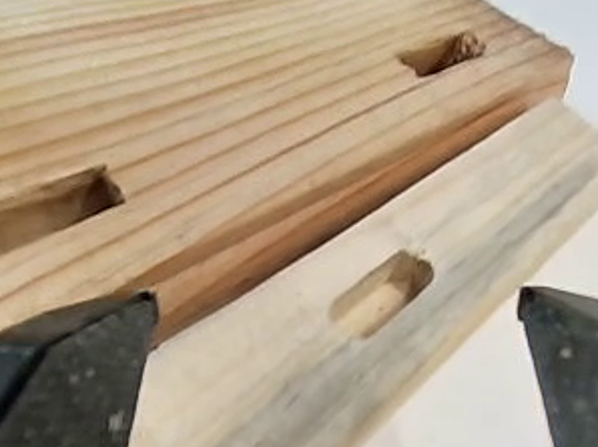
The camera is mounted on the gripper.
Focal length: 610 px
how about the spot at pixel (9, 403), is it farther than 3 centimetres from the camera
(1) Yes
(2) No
1
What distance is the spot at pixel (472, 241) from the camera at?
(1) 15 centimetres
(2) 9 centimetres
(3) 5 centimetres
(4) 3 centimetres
1
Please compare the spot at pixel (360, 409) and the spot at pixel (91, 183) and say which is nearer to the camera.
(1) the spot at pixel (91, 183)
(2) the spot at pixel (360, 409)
2
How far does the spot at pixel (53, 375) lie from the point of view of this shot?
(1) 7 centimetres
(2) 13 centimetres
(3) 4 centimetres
1
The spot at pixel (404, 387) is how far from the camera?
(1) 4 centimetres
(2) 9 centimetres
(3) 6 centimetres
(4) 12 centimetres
4
